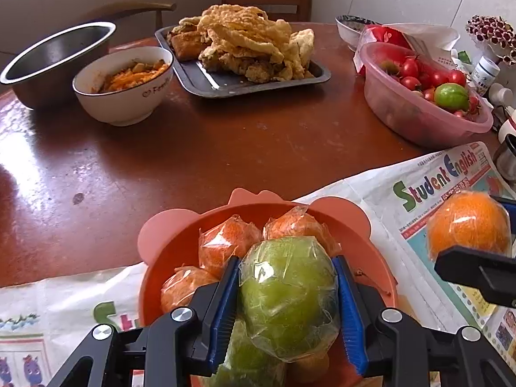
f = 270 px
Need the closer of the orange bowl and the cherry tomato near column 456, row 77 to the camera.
the orange bowl

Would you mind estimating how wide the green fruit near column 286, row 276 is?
around 0.035 m

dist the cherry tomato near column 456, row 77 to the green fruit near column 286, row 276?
around 0.409 m

